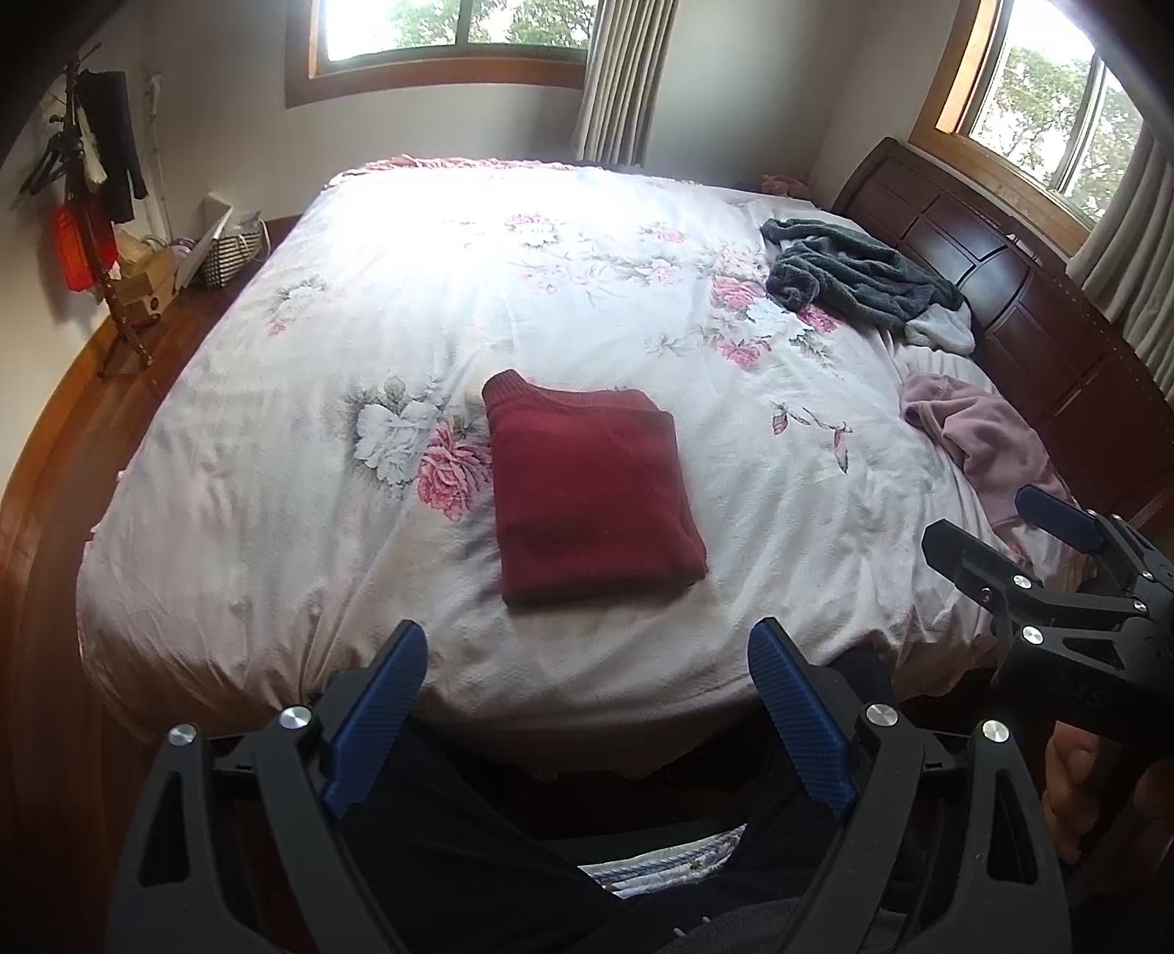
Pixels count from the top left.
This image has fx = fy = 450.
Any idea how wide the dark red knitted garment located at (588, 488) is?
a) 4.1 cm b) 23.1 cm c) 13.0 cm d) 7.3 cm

b

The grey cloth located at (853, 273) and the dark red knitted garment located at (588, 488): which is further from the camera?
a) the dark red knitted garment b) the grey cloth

b

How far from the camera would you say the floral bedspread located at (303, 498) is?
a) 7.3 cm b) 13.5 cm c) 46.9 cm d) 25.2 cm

c

